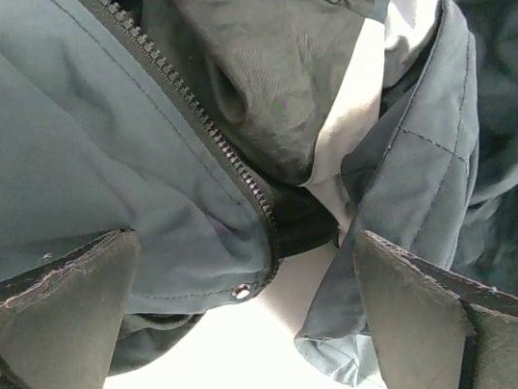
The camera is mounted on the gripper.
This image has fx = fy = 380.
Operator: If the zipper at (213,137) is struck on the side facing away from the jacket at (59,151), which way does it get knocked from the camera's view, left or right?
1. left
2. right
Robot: 1. left
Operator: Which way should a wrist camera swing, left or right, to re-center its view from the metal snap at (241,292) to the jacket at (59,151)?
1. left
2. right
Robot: 1. left
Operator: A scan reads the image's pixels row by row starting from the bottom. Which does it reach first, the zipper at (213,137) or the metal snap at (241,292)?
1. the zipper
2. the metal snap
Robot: 2. the metal snap
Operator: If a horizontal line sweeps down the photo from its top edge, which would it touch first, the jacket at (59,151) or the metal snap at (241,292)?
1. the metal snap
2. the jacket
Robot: 2. the jacket
